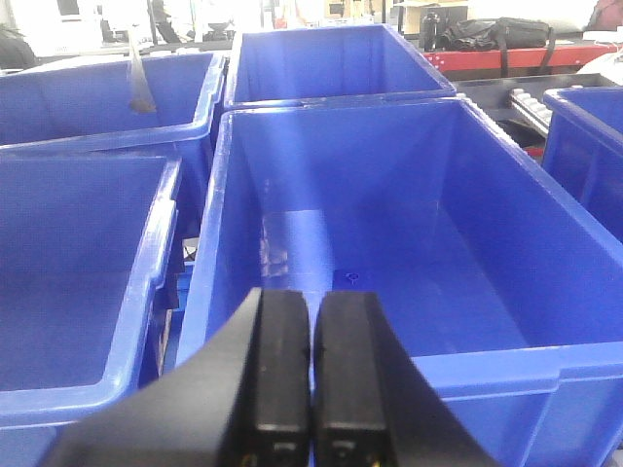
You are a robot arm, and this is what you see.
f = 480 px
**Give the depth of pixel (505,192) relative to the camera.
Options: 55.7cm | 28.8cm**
55.7cm

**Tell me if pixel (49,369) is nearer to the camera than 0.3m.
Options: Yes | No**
No

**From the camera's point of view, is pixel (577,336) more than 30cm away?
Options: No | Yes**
Yes

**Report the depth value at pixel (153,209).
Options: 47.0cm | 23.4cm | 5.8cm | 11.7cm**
47.0cm

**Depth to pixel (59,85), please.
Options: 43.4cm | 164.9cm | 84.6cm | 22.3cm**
84.6cm

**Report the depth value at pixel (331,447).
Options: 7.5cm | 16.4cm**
7.5cm

